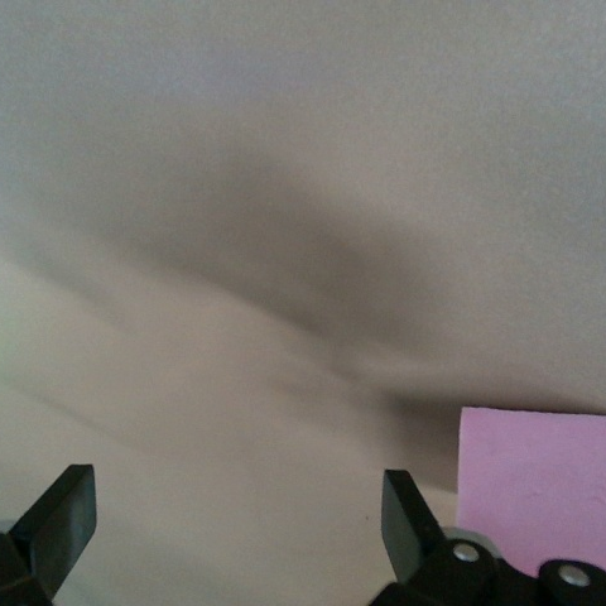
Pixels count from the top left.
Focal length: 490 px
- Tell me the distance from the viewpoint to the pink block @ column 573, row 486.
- 145 millimeters.
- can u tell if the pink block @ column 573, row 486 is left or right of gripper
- Right.
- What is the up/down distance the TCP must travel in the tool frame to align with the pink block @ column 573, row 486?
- 11 millimeters up.
